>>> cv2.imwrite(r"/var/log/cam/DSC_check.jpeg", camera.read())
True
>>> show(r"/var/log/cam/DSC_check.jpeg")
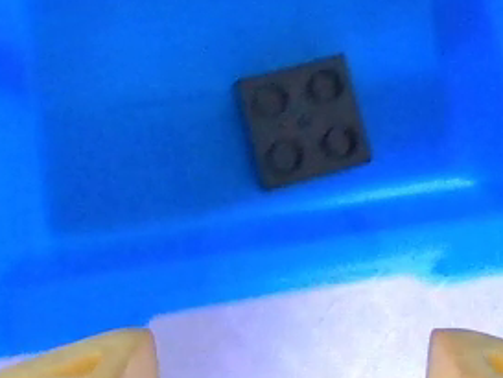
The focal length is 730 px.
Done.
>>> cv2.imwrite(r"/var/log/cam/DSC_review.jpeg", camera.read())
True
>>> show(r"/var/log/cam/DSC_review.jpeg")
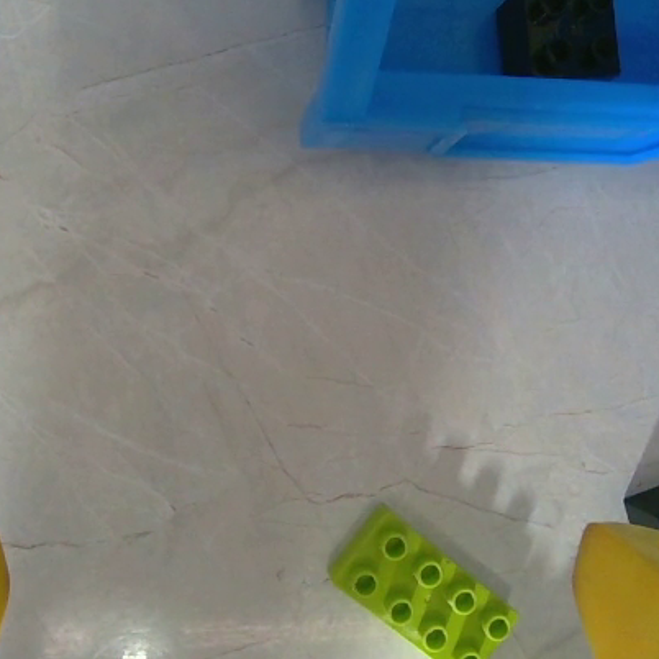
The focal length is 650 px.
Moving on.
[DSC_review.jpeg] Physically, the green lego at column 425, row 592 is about 7 cm in length.
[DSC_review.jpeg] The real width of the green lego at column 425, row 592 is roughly 3 cm.
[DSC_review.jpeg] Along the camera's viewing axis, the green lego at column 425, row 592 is 22 cm out.
